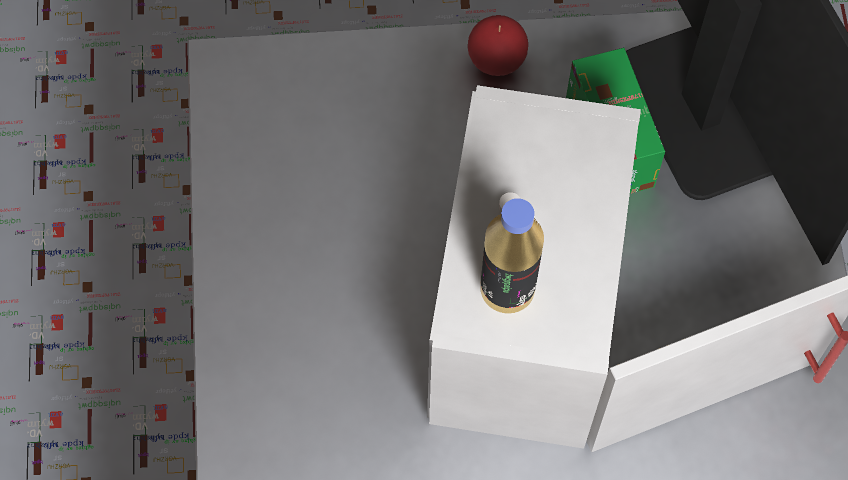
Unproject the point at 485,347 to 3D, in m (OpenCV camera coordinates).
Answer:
(0.061, 0.107, 1.681)

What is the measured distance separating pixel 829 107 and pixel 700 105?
294mm

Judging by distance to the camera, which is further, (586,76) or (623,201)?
(586,76)

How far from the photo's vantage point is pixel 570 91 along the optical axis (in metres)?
2.040

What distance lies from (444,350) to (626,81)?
0.470m

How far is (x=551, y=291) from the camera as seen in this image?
1.707 meters

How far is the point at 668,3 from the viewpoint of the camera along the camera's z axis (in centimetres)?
300.6

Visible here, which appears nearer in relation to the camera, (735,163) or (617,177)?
(617,177)

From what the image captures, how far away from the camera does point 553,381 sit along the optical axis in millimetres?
1714

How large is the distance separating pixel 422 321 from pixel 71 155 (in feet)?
3.672

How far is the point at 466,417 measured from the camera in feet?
6.109

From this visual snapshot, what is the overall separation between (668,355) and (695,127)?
0.456 meters

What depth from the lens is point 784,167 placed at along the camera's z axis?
75.22 inches

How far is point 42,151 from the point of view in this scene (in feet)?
9.432

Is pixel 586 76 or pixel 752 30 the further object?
pixel 586 76

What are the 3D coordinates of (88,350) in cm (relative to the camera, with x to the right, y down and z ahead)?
(-54.0, 17.8, 272.8)

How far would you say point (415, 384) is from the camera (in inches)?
75.72
